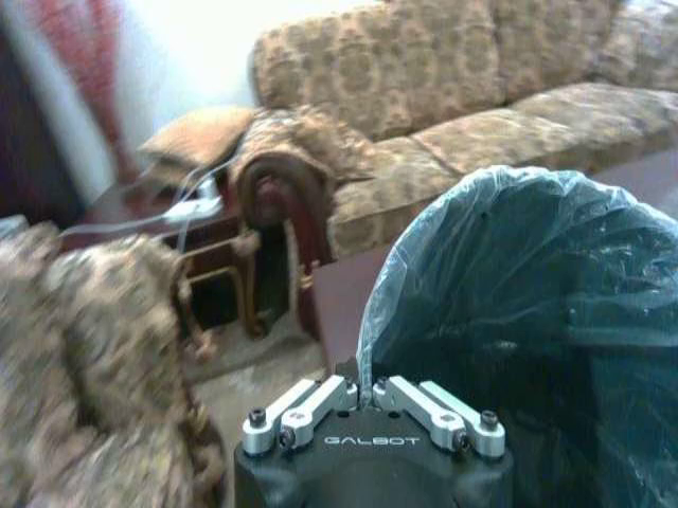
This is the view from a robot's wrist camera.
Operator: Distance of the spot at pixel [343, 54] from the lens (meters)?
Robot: ~1.749 m
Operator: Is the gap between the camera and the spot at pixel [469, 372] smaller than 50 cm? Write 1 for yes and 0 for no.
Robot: 1
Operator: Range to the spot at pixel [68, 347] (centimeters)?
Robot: ~74.3 cm
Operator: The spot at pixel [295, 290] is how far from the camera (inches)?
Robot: ~59.6 in
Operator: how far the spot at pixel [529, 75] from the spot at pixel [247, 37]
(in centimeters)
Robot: ~156.8 cm
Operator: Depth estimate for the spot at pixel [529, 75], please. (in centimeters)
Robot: ~187.1 cm
